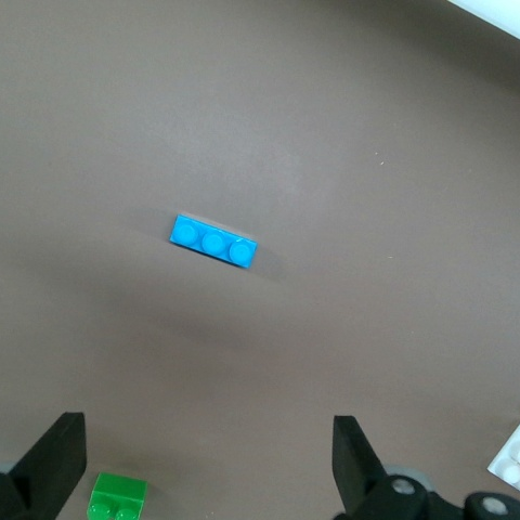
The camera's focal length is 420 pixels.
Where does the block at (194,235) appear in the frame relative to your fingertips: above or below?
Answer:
In the frame, the block at (194,235) is above the fingertips.
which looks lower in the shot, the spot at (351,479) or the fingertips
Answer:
In the shot, the spot at (351,479) appears lower than the fingertips.
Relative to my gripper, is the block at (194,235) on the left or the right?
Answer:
Should be left.
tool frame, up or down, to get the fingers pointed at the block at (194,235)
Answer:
Go up.
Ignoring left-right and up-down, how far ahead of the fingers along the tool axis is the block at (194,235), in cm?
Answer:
It's 30.0 cm.
